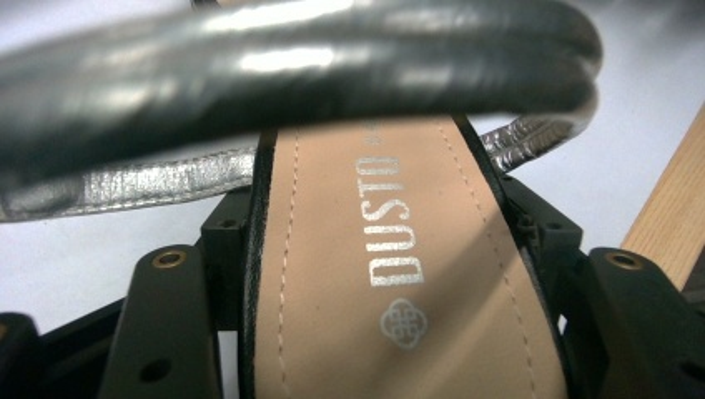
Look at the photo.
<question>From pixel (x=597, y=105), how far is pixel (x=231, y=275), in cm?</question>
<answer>15.4 cm</answer>
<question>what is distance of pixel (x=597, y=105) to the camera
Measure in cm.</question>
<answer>14.5 cm</answer>
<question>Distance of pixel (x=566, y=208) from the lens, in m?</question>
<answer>0.126 m</answer>
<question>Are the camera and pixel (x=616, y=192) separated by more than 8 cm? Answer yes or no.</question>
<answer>yes</answer>
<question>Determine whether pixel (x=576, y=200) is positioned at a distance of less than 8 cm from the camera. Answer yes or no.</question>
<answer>no</answer>
